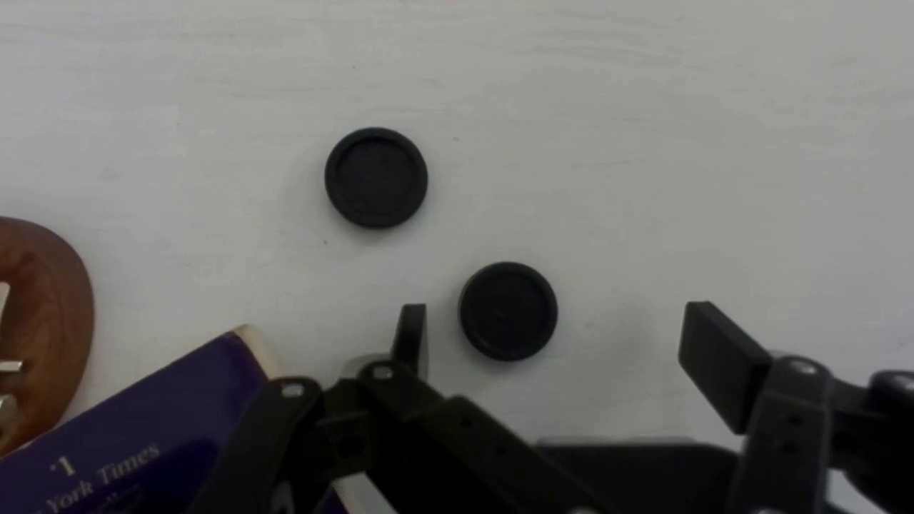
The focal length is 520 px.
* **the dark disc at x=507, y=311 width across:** 3.1 cm
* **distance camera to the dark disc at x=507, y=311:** 16.3 cm
